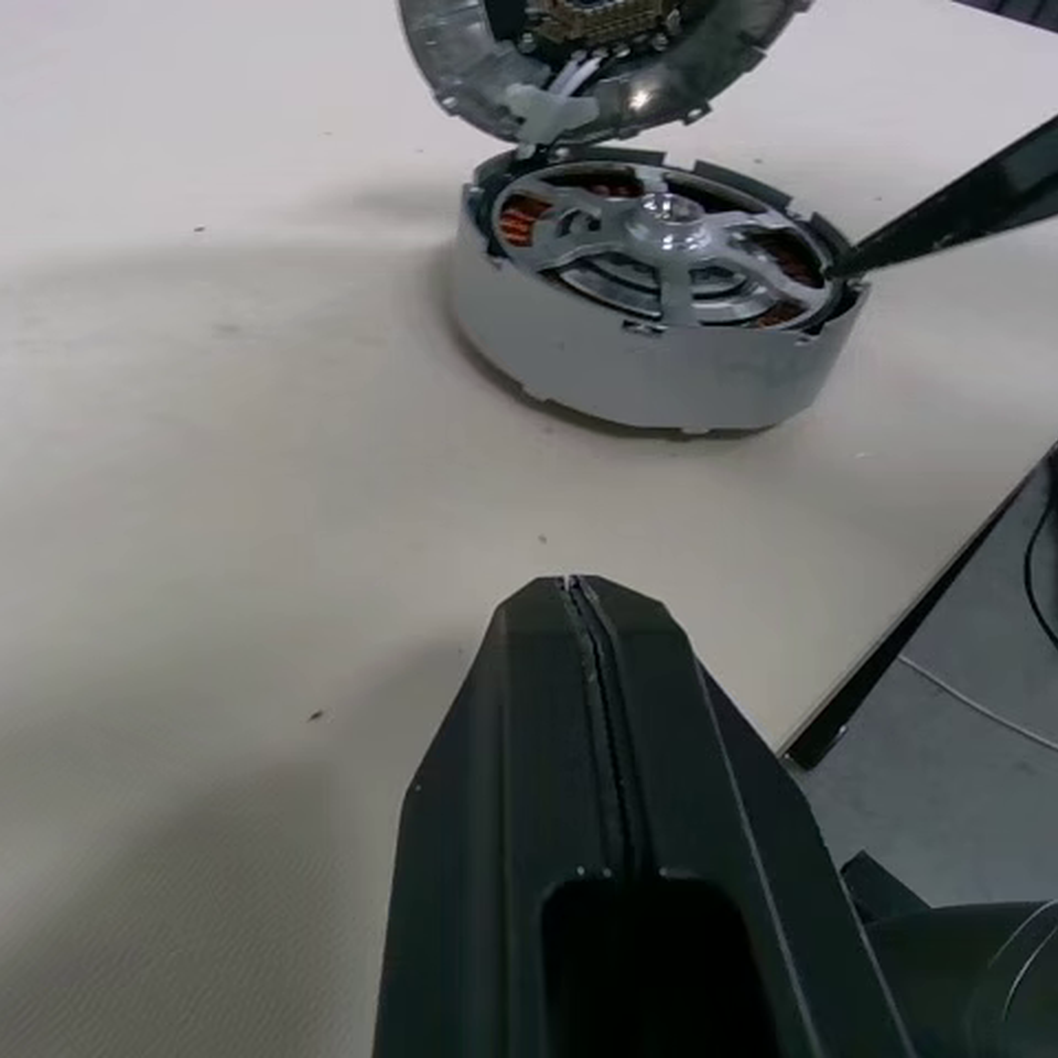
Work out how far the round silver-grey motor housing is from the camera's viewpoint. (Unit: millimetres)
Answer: 177mm
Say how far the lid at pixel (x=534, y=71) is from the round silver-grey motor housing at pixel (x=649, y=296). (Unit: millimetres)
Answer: 57mm
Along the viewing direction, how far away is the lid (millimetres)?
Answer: 187mm
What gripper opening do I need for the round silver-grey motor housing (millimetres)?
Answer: 86mm
